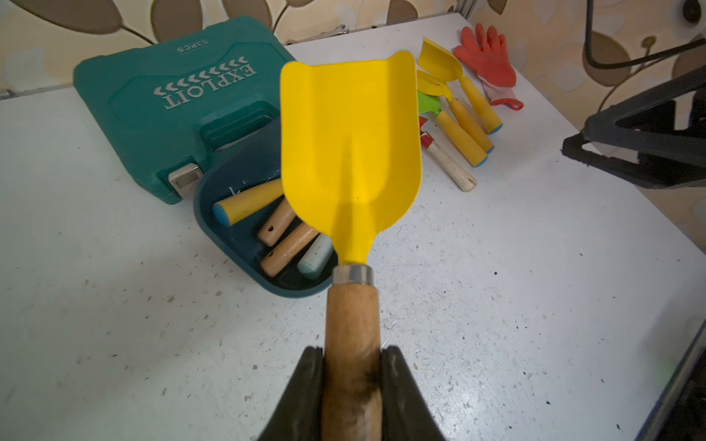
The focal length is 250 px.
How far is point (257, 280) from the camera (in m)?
0.213
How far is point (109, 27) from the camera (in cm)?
33.3
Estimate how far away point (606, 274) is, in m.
0.367
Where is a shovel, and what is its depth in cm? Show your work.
Location: (439, 63)
Edge pixels: (422, 46), (501, 125)
Size in pixels = √((501 − 422)² + (125 − 46)²) = 112 px
Actual size ≈ 20.0 cm
Distance = focal length × actual size / size in pixels = 250 × 20.0 / 112 = 44.6 cm
